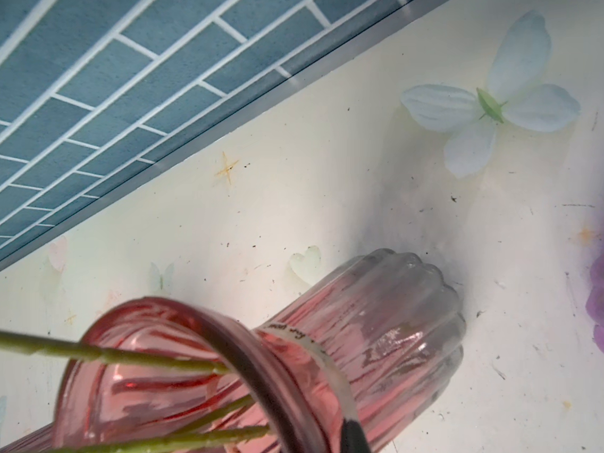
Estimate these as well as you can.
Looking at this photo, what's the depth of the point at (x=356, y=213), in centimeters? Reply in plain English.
Relative to the camera, the point at (x=356, y=213) sits at a depth of 30.6 centimetres.
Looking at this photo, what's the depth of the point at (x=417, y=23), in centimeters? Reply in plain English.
Relative to the camera, the point at (x=417, y=23) sits at a depth of 29.1 centimetres.
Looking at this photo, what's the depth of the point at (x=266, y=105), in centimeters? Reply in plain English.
Relative to the camera, the point at (x=266, y=105) sits at a depth of 38.1 centimetres.
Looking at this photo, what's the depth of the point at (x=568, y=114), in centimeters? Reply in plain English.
Relative to the camera, the point at (x=568, y=114) sits at a depth of 23.3 centimetres.
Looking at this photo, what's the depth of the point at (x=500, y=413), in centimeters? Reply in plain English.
Relative to the camera, the point at (x=500, y=413) sits at a depth of 23.9 centimetres.
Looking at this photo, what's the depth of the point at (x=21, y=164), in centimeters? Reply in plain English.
Relative to the camera, the point at (x=21, y=164) sits at a depth of 41.1 centimetres.
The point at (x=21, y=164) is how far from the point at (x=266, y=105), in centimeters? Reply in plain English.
The segment joining the point at (x=266, y=105) and the point at (x=21, y=164) has a length of 27.8 centimetres.
